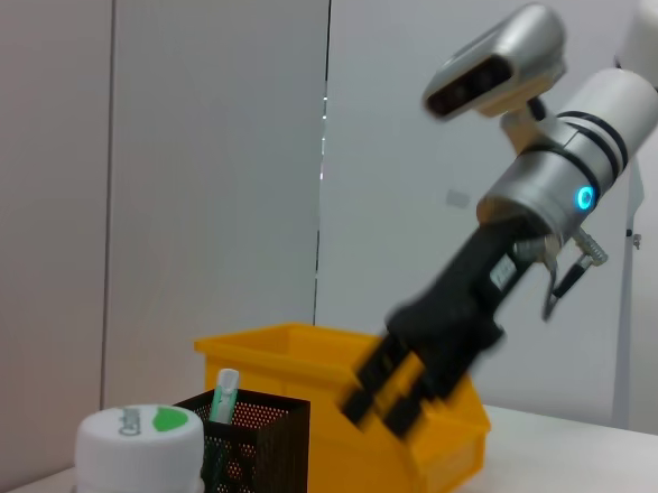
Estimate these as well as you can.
1. So how far away from us is point [229, 338] in this picture, in centimeters?
61
2. Checking: how far is point [441, 3] from my camera right now, in centimeters?
91
3. Estimate the distance between the camera and point [130, 284]. (in centimeters)
66
4. Distance from camera to point [194, 292] minus distance to point [118, 103]: what is it, in centimeters?
11
5. Would you say point [562, 424] lies more than 100 cm from where the camera is?
No.
